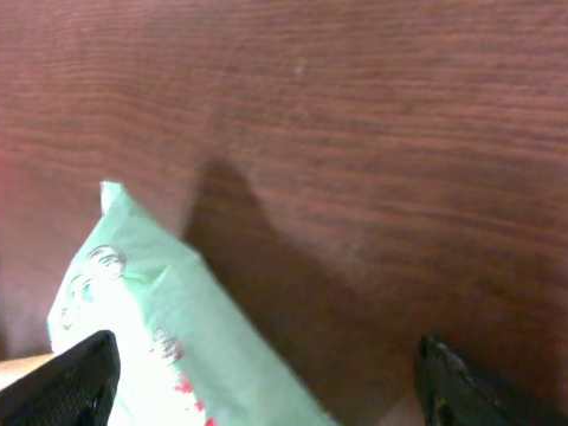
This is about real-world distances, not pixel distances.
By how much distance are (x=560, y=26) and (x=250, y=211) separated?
101 millimetres

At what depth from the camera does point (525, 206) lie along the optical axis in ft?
0.318

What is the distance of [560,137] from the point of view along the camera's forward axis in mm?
95

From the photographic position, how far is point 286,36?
0.447 feet

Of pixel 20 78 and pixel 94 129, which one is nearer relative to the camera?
pixel 94 129

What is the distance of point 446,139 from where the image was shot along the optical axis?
0.107 metres

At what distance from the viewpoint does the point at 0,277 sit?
22.3 cm

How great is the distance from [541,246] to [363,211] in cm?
4.5

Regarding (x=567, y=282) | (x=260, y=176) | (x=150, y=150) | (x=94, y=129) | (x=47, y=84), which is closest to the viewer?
(x=567, y=282)

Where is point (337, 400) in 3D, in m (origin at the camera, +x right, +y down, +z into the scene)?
(0.016, 0.056, 0.116)

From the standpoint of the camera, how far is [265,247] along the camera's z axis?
133 mm

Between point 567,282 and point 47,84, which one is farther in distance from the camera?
point 47,84

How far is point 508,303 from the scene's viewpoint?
0.319 feet

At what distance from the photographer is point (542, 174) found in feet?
0.315

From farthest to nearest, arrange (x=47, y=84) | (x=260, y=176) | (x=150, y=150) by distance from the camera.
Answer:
1. (x=47, y=84)
2. (x=150, y=150)
3. (x=260, y=176)

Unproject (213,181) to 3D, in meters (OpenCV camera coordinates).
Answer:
(-0.027, -0.012, 0.147)

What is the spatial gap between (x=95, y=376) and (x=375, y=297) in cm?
7.5

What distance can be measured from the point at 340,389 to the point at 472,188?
0.069m

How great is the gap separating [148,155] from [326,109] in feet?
0.276

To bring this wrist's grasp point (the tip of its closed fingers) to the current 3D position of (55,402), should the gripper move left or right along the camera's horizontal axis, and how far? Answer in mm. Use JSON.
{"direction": "left", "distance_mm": 36}

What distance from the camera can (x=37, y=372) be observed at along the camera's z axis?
0.068 m

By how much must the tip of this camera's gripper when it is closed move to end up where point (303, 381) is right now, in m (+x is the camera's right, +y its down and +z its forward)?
(0.011, 0.019, 0.027)

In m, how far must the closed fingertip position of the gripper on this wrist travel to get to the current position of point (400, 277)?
0.044

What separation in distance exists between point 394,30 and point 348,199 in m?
0.053

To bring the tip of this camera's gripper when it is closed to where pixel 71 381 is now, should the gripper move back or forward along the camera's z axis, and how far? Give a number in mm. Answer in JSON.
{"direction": "back", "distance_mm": 24}

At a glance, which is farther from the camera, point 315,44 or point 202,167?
point 202,167

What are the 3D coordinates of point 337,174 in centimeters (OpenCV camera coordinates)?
(1.7, -1.2, 12.2)
